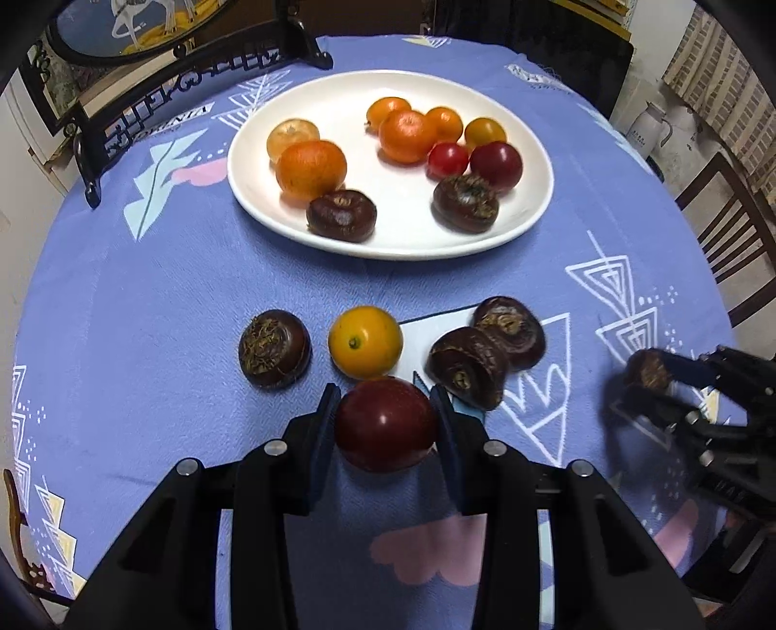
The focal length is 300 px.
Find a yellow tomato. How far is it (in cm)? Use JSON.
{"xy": [364, 341], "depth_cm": 13.1}
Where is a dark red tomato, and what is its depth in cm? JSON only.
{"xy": [386, 424], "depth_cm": 9.3}
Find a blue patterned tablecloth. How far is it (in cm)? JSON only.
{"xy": [145, 300], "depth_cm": 16.9}
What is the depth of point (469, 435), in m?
0.084
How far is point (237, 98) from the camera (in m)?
0.284
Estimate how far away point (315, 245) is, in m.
0.146
